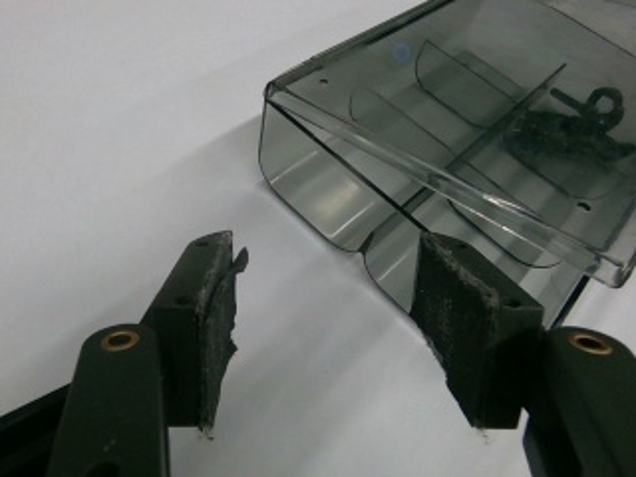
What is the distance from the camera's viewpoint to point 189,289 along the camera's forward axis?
76mm

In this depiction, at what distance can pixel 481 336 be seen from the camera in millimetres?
76

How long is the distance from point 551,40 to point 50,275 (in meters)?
0.28

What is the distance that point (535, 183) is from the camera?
0.22 m

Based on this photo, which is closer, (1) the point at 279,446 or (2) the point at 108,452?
(2) the point at 108,452

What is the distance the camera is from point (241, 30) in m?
0.25

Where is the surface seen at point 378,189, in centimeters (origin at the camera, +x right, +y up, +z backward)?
(2.0, 1.6, -14.5)

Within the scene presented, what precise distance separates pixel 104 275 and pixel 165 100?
9.7 centimetres

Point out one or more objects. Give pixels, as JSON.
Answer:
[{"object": "lid", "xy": [503, 120]}]

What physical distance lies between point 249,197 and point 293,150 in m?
0.04

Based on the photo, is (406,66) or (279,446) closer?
(279,446)

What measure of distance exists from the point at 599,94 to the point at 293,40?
0.17m

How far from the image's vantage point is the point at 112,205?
17.0 centimetres

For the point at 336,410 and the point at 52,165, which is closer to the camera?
the point at 336,410

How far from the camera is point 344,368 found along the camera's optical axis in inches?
6.18

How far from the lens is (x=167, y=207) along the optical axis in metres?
0.17

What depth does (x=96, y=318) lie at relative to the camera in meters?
0.15

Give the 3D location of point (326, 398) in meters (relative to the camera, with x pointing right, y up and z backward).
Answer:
(0.003, -0.056, -0.150)
